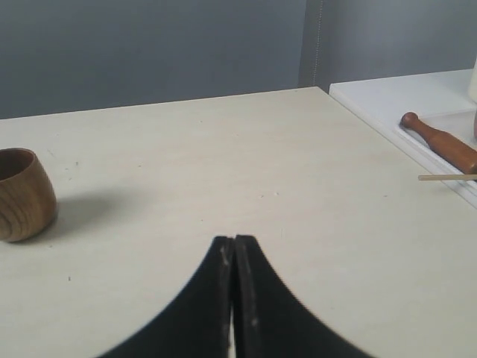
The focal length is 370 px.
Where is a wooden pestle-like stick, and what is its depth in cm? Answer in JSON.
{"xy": [440, 141], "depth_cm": 47.1}
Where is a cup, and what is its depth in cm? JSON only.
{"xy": [24, 194], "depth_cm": 34.5}
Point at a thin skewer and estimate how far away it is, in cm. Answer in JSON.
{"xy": [448, 177], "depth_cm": 42.5}
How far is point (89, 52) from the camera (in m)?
0.82
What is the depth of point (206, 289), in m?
0.08
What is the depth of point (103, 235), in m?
0.38
